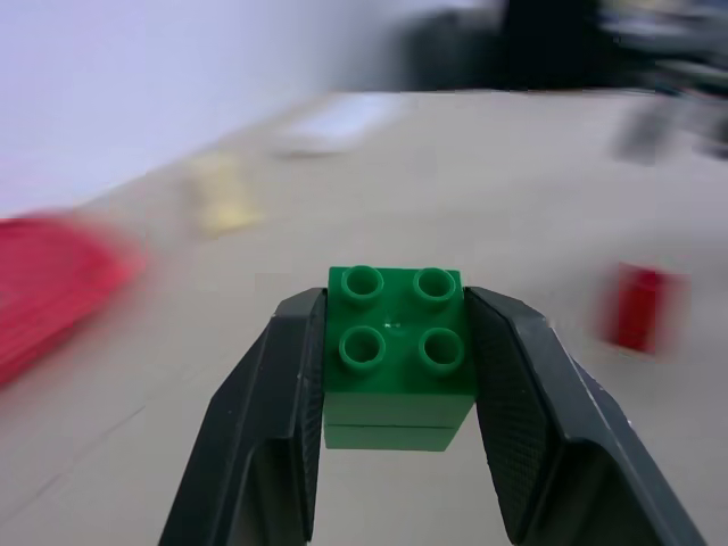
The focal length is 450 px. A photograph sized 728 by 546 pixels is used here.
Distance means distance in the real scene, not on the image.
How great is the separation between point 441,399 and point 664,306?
218 mm

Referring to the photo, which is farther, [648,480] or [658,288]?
[658,288]

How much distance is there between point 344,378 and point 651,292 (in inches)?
8.85

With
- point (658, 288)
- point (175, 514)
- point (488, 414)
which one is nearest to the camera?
point (175, 514)

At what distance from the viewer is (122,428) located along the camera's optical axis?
10.65 inches

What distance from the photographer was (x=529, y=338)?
0.229 ft

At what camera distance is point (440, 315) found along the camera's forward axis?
0.299 feet

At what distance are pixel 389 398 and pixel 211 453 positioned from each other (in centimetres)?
3.7

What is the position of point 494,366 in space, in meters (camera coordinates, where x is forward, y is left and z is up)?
(0.076, -0.022, -0.016)

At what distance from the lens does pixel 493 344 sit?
0.08 meters

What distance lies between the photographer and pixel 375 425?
97mm

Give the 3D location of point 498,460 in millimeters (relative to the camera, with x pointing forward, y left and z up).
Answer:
(73, -22, -30)

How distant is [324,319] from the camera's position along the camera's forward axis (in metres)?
0.09

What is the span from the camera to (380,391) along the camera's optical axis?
8.2 cm

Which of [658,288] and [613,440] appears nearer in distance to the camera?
[613,440]

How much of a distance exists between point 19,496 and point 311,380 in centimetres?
27.2

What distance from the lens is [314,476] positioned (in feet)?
0.22

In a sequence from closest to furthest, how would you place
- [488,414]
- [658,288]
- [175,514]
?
[175,514] < [488,414] < [658,288]

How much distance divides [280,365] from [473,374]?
0.04 metres

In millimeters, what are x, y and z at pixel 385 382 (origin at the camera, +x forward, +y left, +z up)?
(83, -4, -20)

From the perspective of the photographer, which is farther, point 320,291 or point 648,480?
point 320,291

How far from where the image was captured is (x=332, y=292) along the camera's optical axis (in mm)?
94
